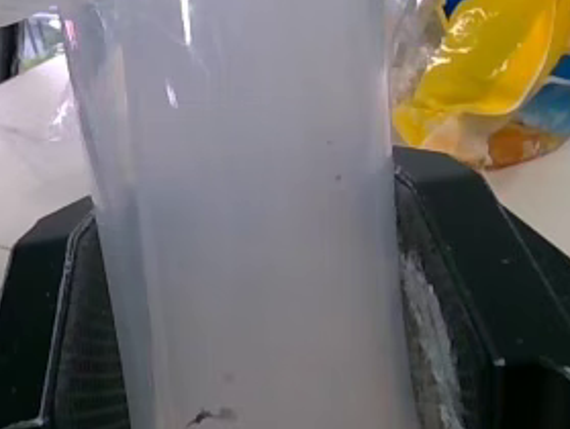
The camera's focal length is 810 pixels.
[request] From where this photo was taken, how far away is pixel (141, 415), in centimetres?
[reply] 8.3 centimetres
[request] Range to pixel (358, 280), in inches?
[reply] 3.2 inches
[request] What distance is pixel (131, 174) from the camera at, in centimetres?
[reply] 7.8 centimetres
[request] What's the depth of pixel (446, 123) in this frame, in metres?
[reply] 0.412 metres
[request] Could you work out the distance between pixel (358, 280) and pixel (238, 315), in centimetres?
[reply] 1.2 centimetres
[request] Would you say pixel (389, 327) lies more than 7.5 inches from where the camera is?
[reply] no
